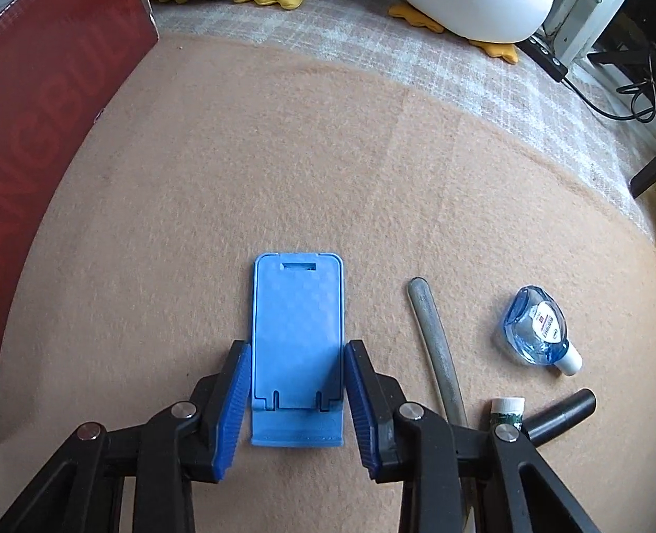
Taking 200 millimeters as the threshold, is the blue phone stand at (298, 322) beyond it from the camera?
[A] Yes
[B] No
[B] No
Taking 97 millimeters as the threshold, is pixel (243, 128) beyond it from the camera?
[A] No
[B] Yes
[B] Yes
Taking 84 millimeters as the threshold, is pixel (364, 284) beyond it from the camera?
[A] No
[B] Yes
[B] Yes
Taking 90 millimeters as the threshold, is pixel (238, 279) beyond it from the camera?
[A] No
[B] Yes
[B] Yes
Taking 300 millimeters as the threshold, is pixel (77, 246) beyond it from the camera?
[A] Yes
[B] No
[B] No
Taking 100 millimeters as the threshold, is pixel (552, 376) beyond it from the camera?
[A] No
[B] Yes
[B] Yes
